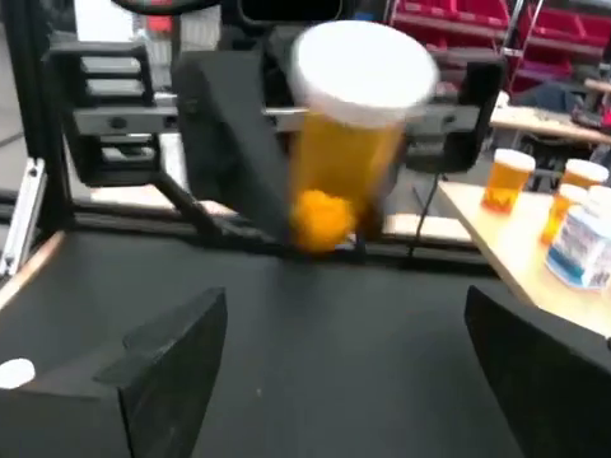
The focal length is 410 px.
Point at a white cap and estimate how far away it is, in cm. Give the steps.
Location: (512, 158)
Edge pixels: (495, 152), (535, 165)
Span in pixels = sqrt((535 - 495)^2 + (165 - 152)^2) = 42 px
Actual span: about 4.6 cm
Distance from the camera = focal length * actual span / span in pixels = 410 * 4.6 / 42 = 44.9 cm
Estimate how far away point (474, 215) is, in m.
0.479
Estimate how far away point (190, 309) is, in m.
0.087
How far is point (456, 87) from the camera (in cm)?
18.8
